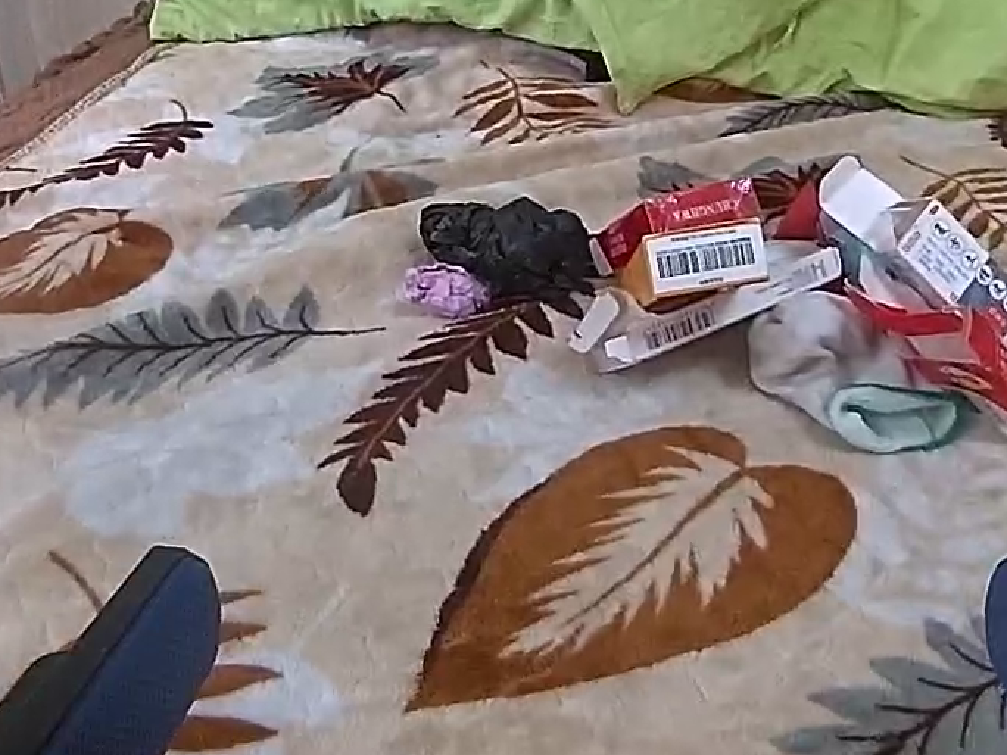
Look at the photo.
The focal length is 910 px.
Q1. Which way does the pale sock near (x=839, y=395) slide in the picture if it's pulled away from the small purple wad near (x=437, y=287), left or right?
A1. Right.

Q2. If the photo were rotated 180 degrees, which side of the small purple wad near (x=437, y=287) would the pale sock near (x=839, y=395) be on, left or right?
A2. Left.

